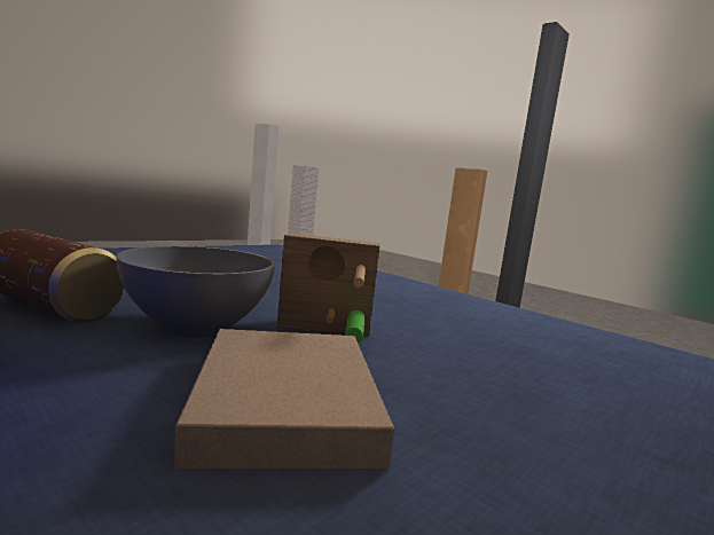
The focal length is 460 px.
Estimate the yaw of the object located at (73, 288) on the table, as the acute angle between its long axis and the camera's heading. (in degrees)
62°
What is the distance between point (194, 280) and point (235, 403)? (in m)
0.14 m
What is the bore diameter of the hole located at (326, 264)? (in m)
0.04 m
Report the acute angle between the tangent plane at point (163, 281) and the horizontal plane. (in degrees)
82°
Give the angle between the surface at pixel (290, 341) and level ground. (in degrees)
0°
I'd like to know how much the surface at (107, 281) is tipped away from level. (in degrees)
90°
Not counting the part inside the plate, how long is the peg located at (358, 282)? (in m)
0.06 m
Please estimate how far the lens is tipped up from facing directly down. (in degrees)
80°
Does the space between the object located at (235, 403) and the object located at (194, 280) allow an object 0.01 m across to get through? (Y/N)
Y
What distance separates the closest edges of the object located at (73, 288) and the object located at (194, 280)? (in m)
0.01 m
